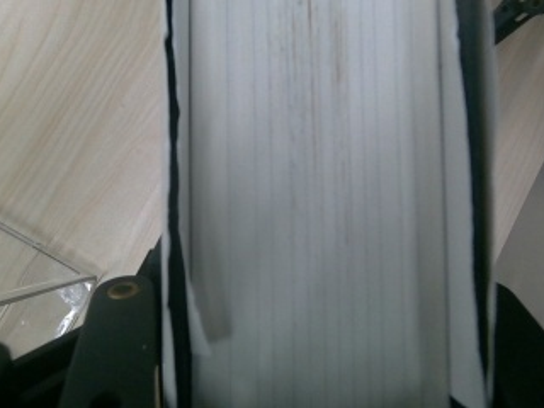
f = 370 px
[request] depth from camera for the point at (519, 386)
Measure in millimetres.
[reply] Approx. 56 millimetres
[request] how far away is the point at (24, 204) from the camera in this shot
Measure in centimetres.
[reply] Approx. 24.2 centimetres
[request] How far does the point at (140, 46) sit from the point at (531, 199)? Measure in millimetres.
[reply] Approx. 340 millimetres
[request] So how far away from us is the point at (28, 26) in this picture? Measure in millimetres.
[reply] Approx. 252 millimetres
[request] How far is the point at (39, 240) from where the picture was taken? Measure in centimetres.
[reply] Approx. 24.1 centimetres
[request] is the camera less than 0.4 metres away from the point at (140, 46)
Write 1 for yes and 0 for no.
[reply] 1
